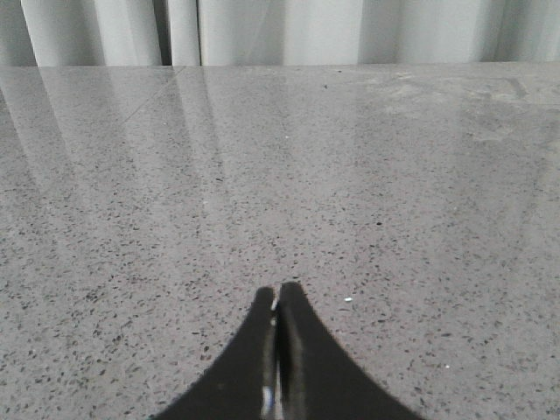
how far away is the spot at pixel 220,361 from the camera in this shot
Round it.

0.08 m.

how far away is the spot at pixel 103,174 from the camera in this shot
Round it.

0.34 m.

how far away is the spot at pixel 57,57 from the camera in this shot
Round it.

0.66 m.

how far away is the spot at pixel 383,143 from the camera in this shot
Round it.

0.38 m.

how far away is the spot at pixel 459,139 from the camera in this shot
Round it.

0.38 m.

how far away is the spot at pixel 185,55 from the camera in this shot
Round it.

0.64 m.

